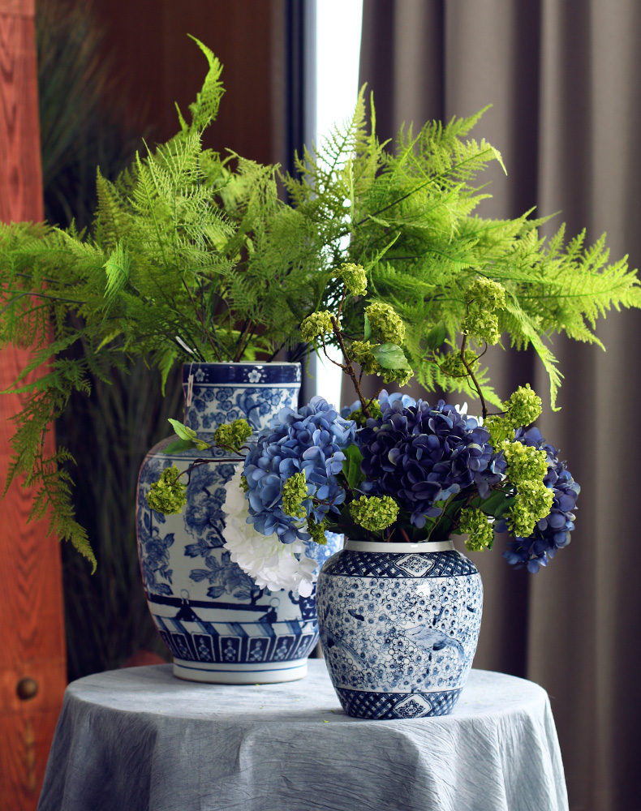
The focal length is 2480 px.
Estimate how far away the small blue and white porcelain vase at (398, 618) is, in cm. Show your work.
Edges: (398, 543), (398, 718)
True size: about 20.3 cm
Size in pixels = 718 - 543 = 175 px
Depth = focal length * true size / size in pixels = 2480 * 20.3 / 175 = 287.7 cm
